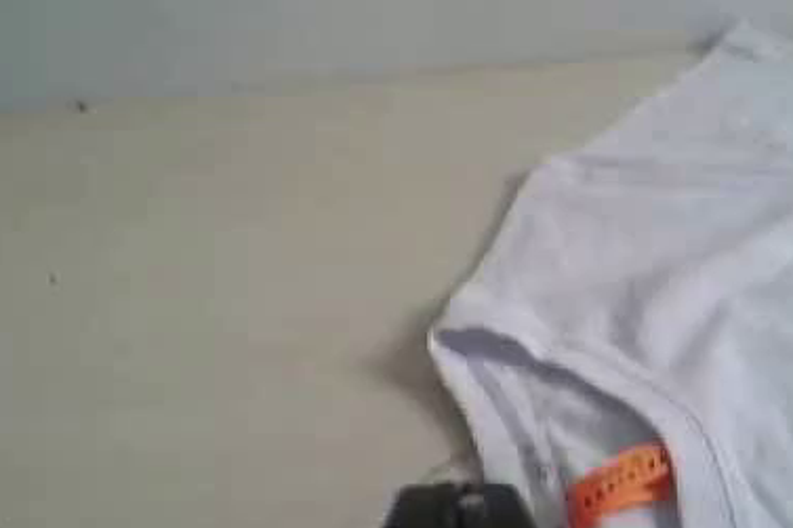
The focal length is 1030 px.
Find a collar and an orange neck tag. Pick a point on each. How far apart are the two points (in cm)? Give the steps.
Collar: pixel (709, 478), depth: about 35.9 cm
Orange neck tag: pixel (619, 486), depth: about 35.3 cm
Offset across the image: about 3.2 cm
Depth offset = 35.9 - 35.3 = 0.6 cm
Straight-line distance = sqrt(offset across the image^2 + depth offset^2) = sqrt(3.2^2 + 0.6^2) = 3.3 cm
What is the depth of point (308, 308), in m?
0.481
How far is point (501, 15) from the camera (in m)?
0.666
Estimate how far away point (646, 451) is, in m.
0.366
